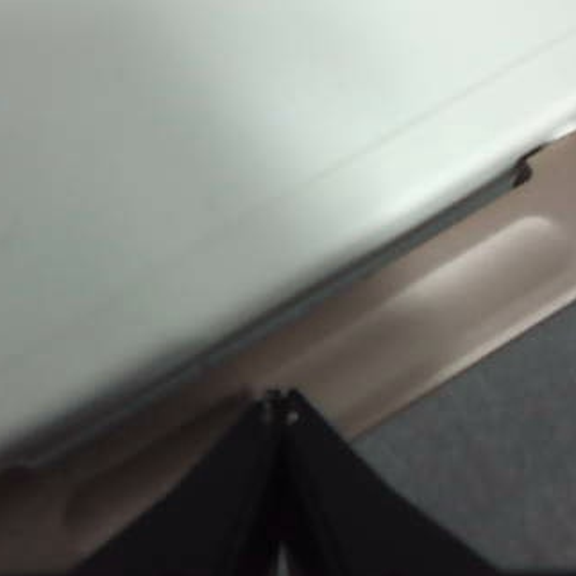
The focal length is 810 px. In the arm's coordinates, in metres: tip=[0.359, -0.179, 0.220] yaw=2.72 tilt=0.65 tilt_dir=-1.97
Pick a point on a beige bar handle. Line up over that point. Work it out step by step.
Beige bar handle: pixel (410, 328)
Spot straight below the gripper: (287, 453)
Gap right in the picture ≈ 0.022 m
Gap up in the picture ≈ 0.022 m
Picture right, in the arm's axes = (cos(yaw), sin(yaw)) = (cos(2.72), sin(2.72)) = (-0.912, 0.409)
Picture up, in the arm's axes = (-sin(yaw), cos(yaw)) = (-0.409, -0.912)
Move = gap right × picture right + gap up × picture up = 0.022 × (-0.912, 0.409) + 0.022 × (-0.409, -0.912) = (-0.029, -0.011) m
Goal = tip + move = (0.359, -0.179) + (-0.029, -0.011) = (0.330, -0.190) m
Distance to move = √((-0.029)² + (-0.011)²) = 0.031 m
Lined up before moving (within 0.02 m)? 0.031 ≥ 0.02, so no
